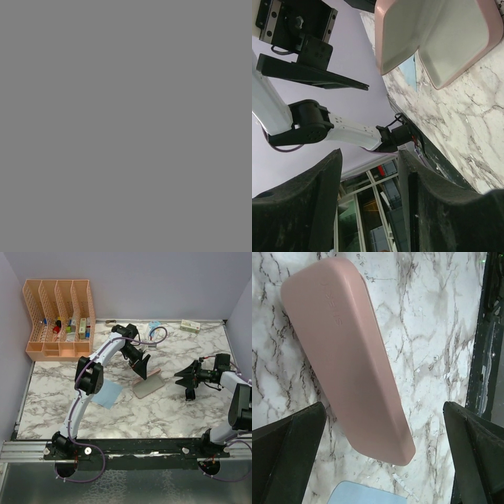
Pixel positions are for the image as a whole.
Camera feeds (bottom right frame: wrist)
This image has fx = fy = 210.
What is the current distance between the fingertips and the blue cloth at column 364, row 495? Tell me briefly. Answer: Straight-line range from the fingertips to the blue cloth at column 364, row 495: 16.2 cm.
